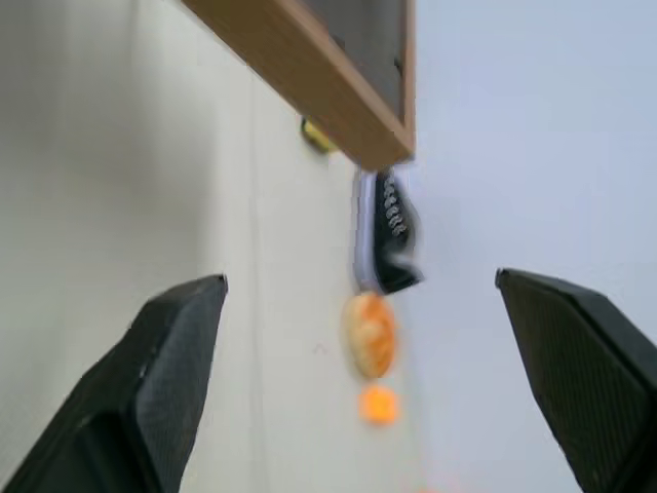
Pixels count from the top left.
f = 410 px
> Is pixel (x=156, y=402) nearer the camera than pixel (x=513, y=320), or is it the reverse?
pixel (x=156, y=402)
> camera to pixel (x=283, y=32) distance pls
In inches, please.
~4.3 in
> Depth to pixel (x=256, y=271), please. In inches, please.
~11.4 in
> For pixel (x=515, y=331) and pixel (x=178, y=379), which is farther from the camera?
pixel (x=515, y=331)
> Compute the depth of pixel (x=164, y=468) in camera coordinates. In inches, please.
~2.5 in
